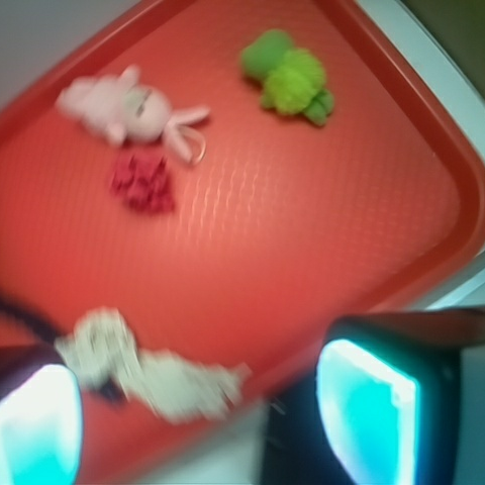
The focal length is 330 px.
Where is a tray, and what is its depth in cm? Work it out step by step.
Location: (303, 224)
Opposite edges: (81, 47), (304, 370)
Apparent size = √((304 - 81)² + (370 - 47)²) = 393 px
Real size ≈ 30.9 cm
Distance = focal length × real size / apparent size = 330 × 30.9 / 393 = 25.9 cm
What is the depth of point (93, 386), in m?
0.250
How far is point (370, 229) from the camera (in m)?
0.237
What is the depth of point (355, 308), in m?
0.233
